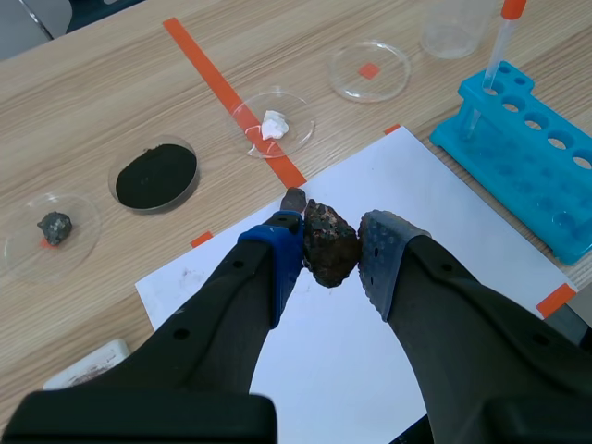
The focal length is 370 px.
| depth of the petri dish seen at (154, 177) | 14 inches |
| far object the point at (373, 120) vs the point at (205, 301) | the point at (373, 120) |
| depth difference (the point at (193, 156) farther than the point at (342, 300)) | 3 inches |
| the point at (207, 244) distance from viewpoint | 13 inches |
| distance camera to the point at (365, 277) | 6 inches |
